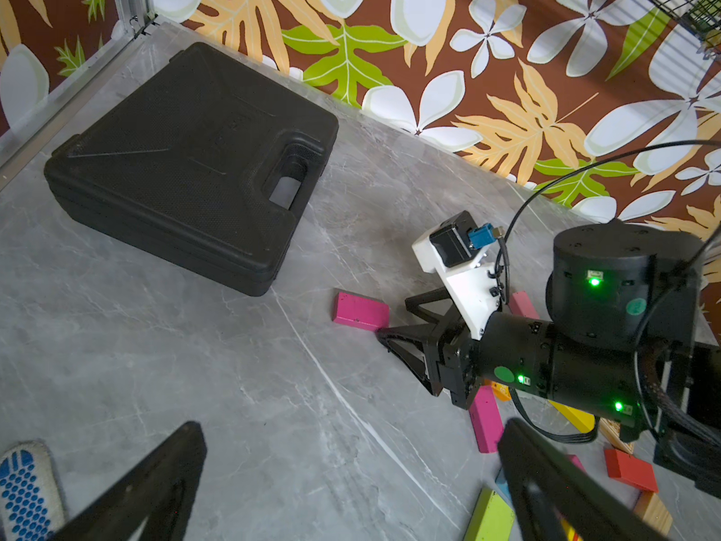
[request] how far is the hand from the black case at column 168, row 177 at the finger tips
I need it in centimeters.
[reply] 25.3 centimeters
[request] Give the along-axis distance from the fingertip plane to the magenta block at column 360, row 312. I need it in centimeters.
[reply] 20.6 centimeters
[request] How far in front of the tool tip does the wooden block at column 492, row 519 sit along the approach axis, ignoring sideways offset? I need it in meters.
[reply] 0.088 meters
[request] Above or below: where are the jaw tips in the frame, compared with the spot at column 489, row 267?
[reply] Below
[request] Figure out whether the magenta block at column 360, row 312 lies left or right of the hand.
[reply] Right
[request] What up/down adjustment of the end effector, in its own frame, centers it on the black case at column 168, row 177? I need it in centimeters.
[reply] Up by 3.6 centimeters
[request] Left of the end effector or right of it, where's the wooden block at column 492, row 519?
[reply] Right
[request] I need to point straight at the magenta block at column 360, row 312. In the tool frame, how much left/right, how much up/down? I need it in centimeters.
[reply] Right by 1.0 centimeters and down by 9.8 centimeters
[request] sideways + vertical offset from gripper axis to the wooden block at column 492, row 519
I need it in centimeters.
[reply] Right by 13.0 centimeters and down by 23.1 centimeters
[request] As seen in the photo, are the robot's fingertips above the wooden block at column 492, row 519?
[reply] Yes
